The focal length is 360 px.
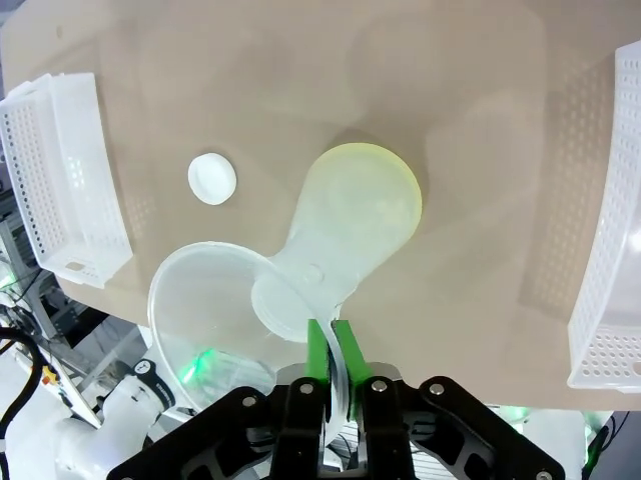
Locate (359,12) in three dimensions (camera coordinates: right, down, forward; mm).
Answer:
(30, -188, 251)

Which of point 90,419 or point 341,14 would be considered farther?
point 90,419

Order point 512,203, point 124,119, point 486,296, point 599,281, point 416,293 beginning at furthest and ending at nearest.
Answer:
point 124,119
point 416,293
point 486,296
point 512,203
point 599,281

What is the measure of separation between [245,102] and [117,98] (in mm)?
188

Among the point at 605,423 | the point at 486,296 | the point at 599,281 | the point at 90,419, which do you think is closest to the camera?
the point at 599,281

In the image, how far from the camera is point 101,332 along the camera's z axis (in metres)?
2.433

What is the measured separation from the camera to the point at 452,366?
379mm

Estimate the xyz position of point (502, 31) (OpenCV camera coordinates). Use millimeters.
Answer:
(138, -164, 220)

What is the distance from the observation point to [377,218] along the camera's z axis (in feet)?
0.941

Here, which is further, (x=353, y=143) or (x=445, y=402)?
(x=353, y=143)

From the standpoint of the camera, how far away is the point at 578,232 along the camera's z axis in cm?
26.6

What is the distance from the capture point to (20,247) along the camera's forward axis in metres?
1.249

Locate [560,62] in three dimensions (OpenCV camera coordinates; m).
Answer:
(0.184, -0.142, 0.213)

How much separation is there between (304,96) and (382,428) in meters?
0.280

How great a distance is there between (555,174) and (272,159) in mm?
256

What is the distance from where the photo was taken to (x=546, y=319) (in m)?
0.313

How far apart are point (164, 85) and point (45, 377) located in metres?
1.704

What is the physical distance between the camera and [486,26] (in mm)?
223

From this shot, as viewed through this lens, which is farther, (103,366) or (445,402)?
(103,366)

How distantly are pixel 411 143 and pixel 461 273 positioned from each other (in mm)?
130

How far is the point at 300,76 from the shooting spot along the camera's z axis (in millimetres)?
292

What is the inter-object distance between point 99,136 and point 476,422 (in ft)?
1.620

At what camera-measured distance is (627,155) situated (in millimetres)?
187
